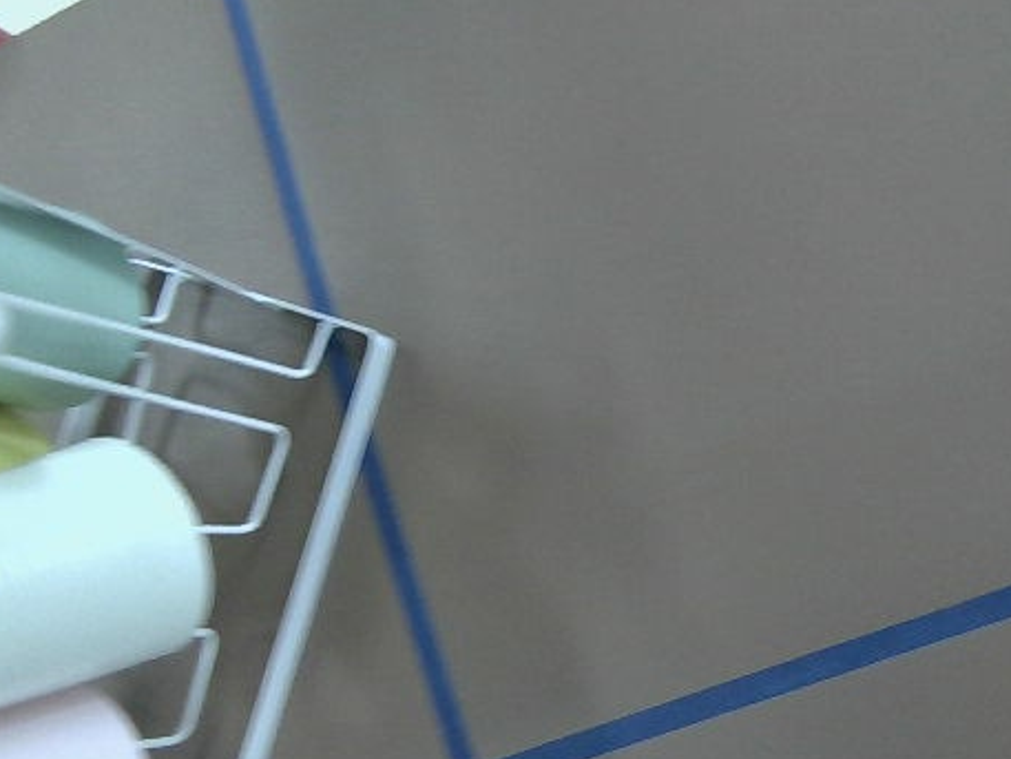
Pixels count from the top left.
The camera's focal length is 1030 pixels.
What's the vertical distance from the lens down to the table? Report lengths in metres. 0.371 m
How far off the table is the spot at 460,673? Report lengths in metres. 0.000 m
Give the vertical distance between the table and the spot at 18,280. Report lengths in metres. 0.135 m
